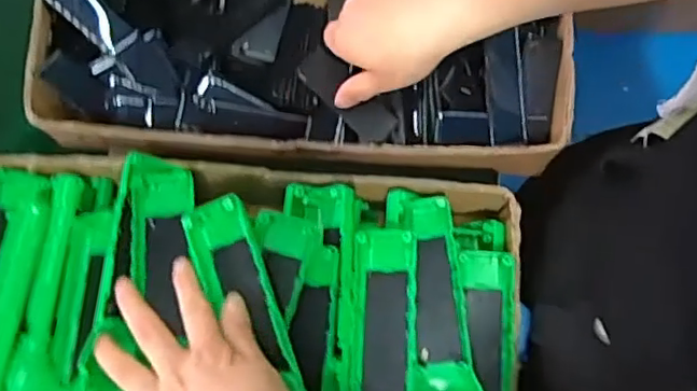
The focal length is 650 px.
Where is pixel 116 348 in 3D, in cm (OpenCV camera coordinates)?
(-14.1, 9.3, 40.3)

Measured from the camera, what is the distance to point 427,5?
1.403ft

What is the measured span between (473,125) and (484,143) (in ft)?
0.054

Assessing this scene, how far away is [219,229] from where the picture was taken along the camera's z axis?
436mm

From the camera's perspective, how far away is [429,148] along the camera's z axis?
49.2 cm

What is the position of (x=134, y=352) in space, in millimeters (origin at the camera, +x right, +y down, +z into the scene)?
(-130, 96, 403)

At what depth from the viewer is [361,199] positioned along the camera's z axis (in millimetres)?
515

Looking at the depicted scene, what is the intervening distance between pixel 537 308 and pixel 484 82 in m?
0.177

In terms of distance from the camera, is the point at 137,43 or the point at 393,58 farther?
the point at 137,43

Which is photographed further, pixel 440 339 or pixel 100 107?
pixel 100 107

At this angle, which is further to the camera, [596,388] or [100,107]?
[100,107]

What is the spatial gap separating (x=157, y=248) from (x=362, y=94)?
0.750 ft

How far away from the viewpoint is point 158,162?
18.75 inches

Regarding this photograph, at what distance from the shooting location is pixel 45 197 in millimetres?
483

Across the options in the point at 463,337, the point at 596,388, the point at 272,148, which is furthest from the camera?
the point at 272,148

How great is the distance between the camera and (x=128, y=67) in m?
0.529

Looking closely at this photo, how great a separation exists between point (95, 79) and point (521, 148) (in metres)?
0.341

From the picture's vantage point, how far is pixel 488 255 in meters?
0.469

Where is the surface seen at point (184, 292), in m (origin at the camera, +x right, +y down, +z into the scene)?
(-0.103, 0.061, 0.414)

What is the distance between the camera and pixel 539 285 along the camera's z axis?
430 millimetres

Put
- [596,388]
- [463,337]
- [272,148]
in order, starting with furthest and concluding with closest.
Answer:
[272,148]
[463,337]
[596,388]

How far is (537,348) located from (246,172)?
0.243 meters

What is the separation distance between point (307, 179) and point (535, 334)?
0.197m
